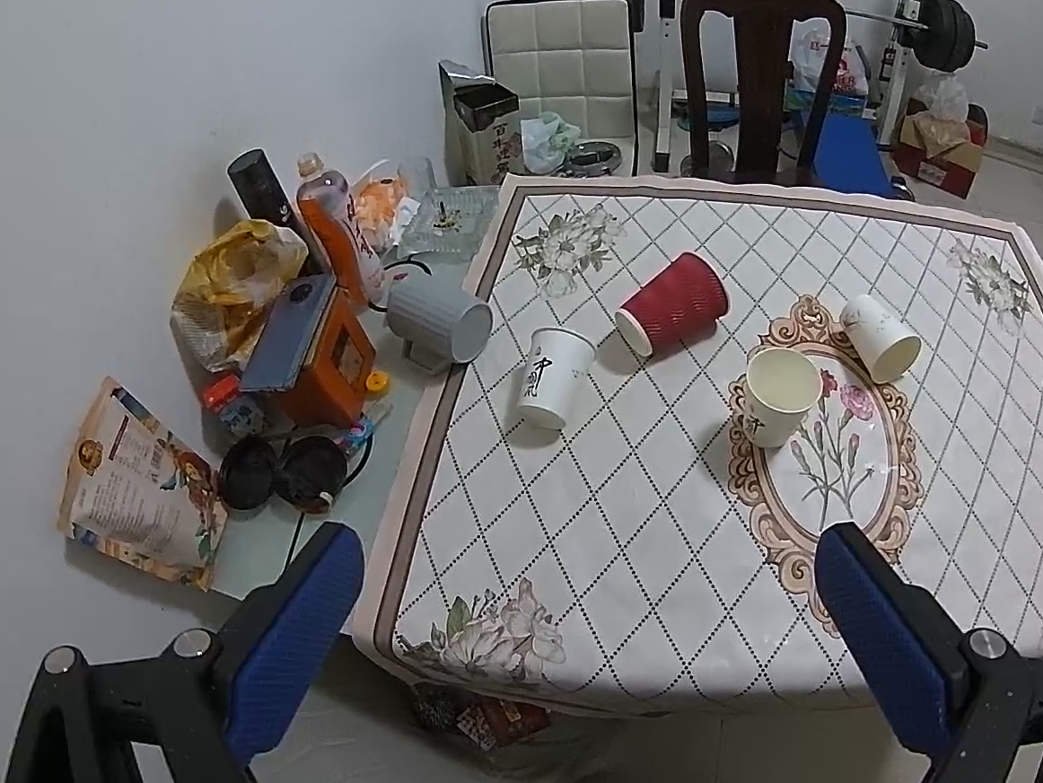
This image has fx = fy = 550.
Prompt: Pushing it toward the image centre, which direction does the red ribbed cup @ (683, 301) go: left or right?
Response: left

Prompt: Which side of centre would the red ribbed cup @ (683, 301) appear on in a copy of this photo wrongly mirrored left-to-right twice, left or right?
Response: right

